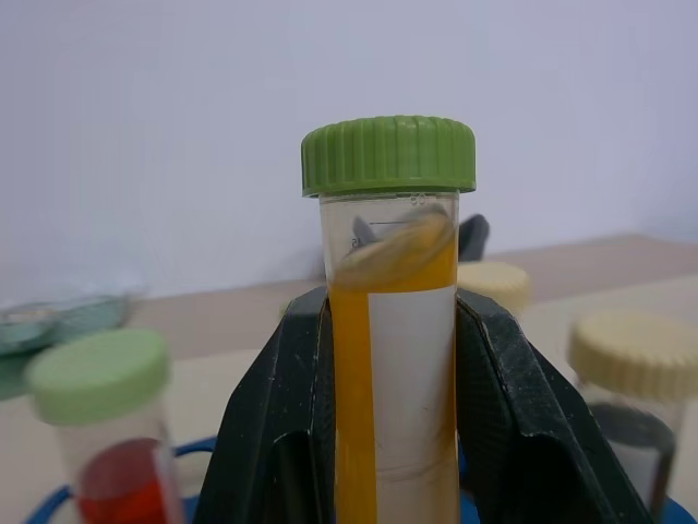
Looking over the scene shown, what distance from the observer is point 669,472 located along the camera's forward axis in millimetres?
134

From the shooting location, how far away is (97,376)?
0.416 ft

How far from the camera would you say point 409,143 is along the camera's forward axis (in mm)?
69

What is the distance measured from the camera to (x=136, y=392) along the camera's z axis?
5.19 inches

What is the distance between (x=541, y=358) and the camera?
67 mm

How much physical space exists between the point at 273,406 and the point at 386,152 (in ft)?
0.138

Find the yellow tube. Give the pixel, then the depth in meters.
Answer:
[389, 361], 0.078 meters

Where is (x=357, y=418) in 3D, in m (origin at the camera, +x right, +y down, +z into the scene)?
(0.001, 0.030, 0.083)

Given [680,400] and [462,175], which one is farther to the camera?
[680,400]

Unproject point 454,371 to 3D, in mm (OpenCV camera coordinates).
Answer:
(20, 21, 84)

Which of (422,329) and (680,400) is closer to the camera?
(422,329)

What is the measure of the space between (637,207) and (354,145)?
916 mm

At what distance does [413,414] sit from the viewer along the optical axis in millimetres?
81

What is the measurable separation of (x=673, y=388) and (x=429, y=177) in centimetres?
10.2

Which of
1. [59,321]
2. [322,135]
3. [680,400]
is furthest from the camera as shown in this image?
[59,321]

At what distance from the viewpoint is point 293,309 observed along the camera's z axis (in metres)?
0.081

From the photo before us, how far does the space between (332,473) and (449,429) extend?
0.097 ft

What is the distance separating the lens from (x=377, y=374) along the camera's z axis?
0.079 m
